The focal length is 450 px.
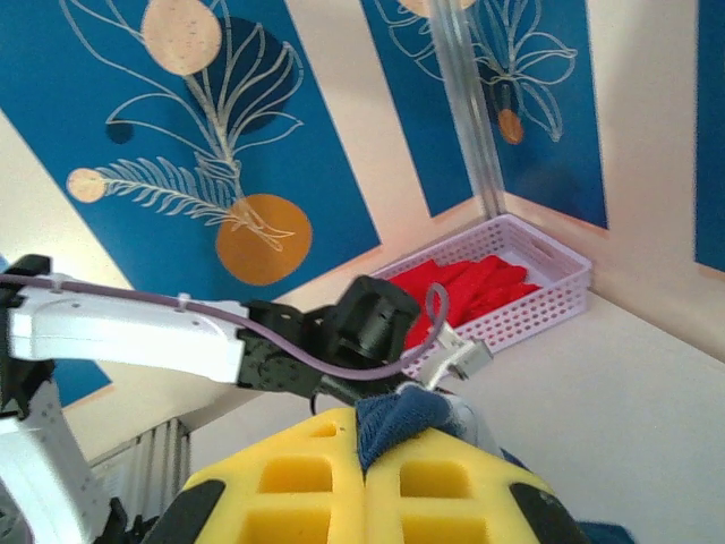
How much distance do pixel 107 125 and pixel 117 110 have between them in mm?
26

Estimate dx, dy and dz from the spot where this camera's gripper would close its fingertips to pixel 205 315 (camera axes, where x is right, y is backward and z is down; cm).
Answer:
(-13.6, -29.2, 0.4)

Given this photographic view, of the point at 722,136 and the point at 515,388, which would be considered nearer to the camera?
the point at 722,136

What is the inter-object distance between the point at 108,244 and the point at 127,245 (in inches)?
1.06

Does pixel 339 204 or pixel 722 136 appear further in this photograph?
pixel 339 204

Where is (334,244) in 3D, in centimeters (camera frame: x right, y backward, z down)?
(-4.6, -80.6, -5.0)

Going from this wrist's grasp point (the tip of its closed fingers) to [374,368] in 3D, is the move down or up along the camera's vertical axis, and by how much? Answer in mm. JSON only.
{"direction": "down", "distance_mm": 54}

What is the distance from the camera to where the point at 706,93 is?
412 millimetres

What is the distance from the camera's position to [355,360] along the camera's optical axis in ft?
1.36

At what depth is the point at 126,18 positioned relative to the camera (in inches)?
23.15

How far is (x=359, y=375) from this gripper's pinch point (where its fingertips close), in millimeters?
302

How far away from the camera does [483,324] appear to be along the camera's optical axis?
63.8cm

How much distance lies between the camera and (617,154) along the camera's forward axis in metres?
0.54

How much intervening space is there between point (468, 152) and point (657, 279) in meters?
0.38

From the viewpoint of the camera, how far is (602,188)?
0.59 metres

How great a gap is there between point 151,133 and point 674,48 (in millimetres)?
646

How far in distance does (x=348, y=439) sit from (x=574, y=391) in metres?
0.59

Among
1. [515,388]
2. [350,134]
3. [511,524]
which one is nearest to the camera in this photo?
[511,524]

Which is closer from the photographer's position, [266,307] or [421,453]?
[421,453]

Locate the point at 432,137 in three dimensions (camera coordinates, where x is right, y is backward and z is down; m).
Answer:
(0.127, -0.789, -0.238)

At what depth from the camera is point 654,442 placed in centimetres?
48.5

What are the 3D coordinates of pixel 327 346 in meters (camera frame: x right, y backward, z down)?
(-0.029, -0.405, 0.067)

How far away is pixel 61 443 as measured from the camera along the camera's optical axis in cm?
42.9

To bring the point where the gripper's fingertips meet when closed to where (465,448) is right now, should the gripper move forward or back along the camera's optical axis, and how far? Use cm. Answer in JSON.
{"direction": "back", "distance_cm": 2.1}

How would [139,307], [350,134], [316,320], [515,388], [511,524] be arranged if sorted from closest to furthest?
1. [511,524]
2. [139,307]
3. [316,320]
4. [515,388]
5. [350,134]

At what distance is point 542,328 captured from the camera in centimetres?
67.6

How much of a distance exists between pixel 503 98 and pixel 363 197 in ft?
0.92
